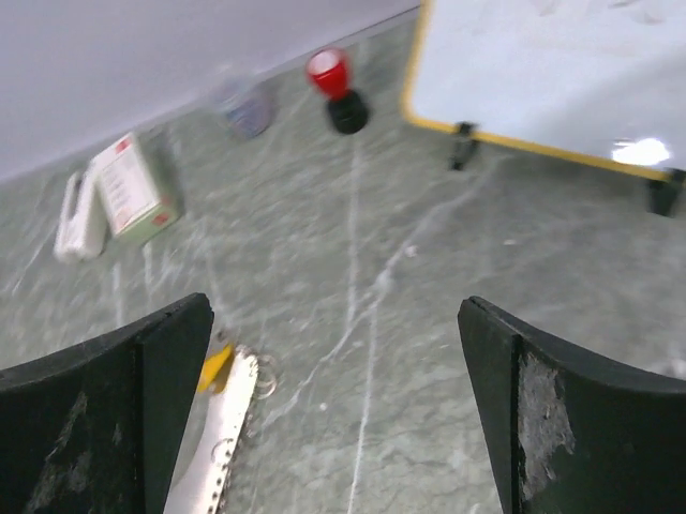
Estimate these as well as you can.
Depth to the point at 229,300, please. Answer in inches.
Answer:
15.1 in
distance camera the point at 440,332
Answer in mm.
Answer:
318 mm
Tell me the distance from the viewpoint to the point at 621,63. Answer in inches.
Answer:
11.2 in
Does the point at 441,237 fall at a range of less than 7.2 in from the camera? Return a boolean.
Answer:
False
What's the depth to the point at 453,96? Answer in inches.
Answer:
13.5 in
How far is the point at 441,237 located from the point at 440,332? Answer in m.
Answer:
0.078 m
